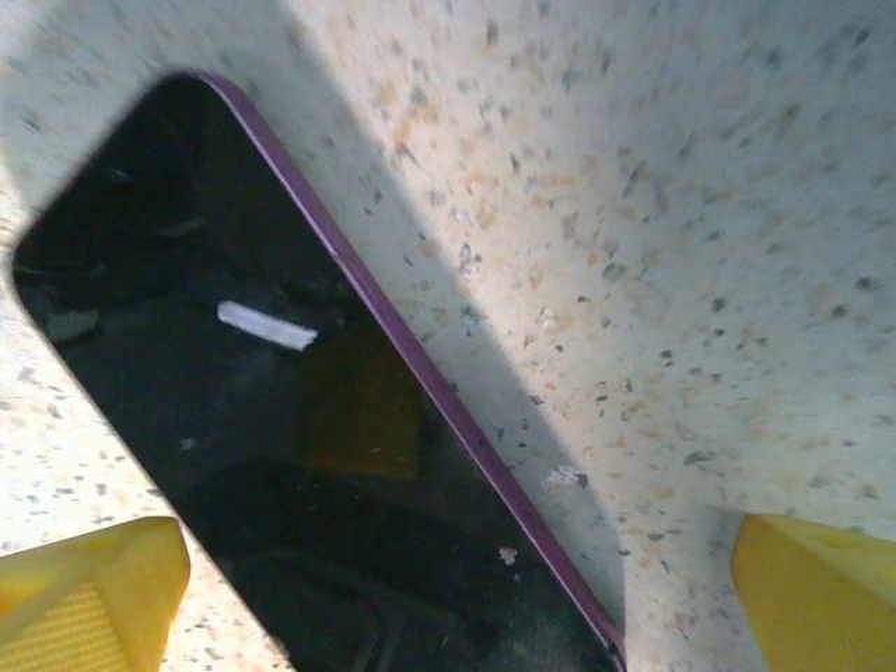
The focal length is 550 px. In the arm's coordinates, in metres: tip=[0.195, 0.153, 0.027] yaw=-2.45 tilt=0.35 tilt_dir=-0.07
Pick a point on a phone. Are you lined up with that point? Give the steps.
Phone: pixel (188, 276)
Going straight down, the gripper lands at: (473, 509)
Error right in the image ≈ -0.057 m
Error up in the image ≈ 0.044 m
Image right, in the arm's axes = (cos(yaw), sin(yaw)) = (cos(-2.45), sin(-2.45)) = (-0.770, -0.638)
Image up, in the arm's axes = (-sin(yaw), cos(yaw)) = (0.638, -0.770)
Move = error right * image right + error up * image up = -0.057 * (-0.770, -0.638) + 0.044 * (0.638, -0.770) = (0.072, 0.002) m
Goal = tip + move = (0.195, 0.153) + (0.072, 0.002) = (0.267, 0.155) m
Distance to move = sqrt(0.072^2 + 0.002^2) = 0.072 m
Lined up (within 0.02 m)? 0.072 >= 0.02, so no
